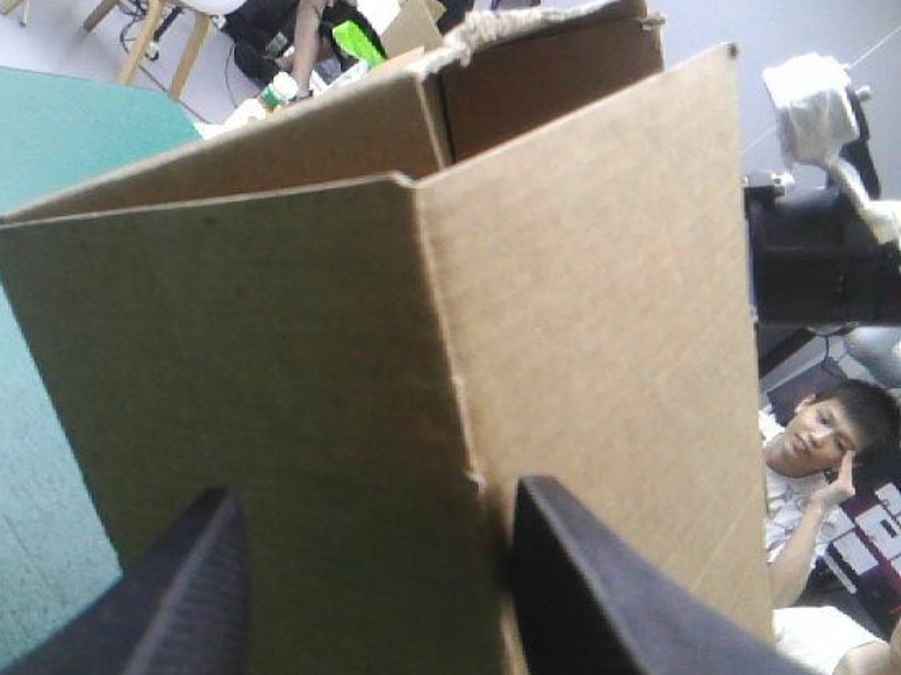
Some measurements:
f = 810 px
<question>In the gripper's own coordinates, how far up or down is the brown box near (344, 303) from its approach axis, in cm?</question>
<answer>up by 3.4</answer>
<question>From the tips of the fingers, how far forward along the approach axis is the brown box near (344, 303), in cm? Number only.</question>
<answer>0.8</answer>
